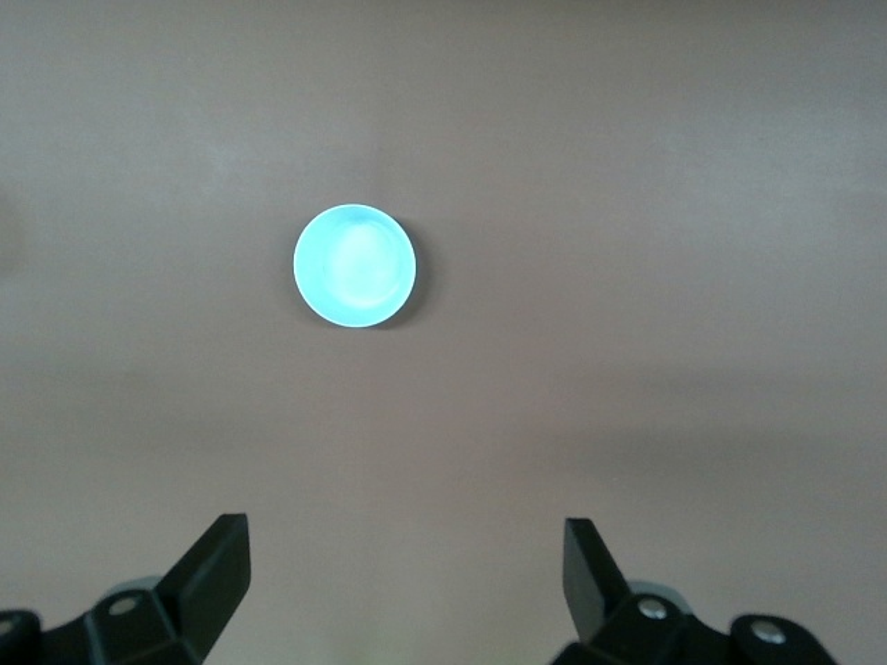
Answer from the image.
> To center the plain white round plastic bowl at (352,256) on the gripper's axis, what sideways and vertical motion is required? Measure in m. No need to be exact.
0.08 m to the left, 0.09 m up
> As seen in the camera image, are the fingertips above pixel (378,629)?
yes
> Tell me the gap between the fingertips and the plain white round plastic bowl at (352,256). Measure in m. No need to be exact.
0.43 m
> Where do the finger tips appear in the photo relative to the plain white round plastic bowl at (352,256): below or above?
below
